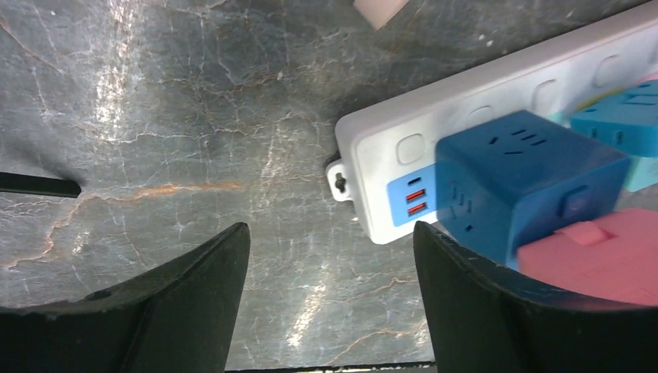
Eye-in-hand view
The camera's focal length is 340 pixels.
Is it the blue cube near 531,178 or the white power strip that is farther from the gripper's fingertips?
The white power strip.
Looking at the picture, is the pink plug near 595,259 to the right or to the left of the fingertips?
Right.
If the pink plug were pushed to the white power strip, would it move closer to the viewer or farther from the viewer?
Farther.
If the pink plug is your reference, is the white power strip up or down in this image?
Up.
